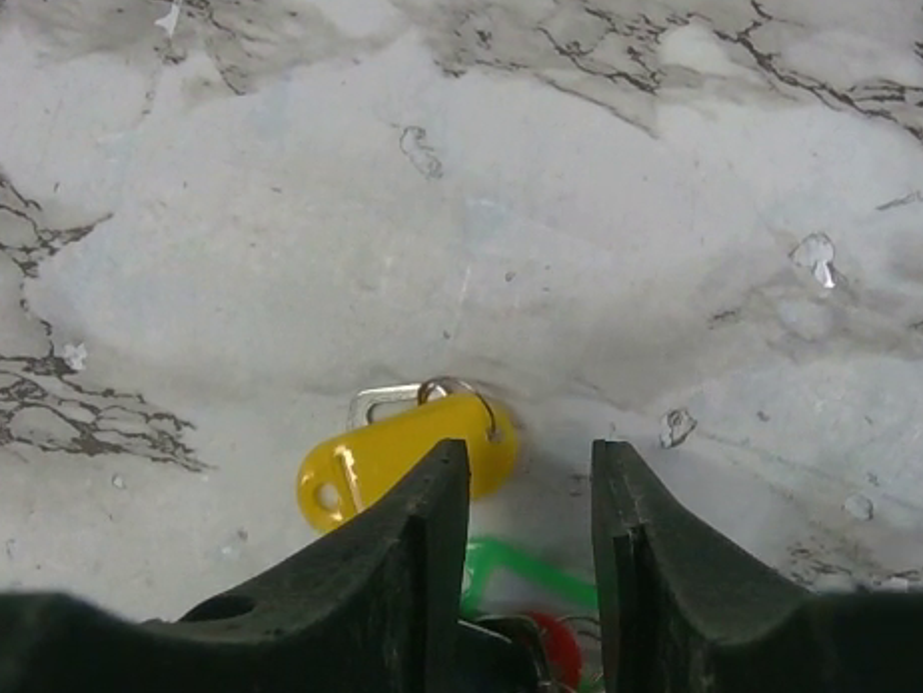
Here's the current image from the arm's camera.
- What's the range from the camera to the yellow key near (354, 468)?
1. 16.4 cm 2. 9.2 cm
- 1. 16.4 cm
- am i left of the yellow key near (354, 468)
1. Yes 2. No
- 2. No
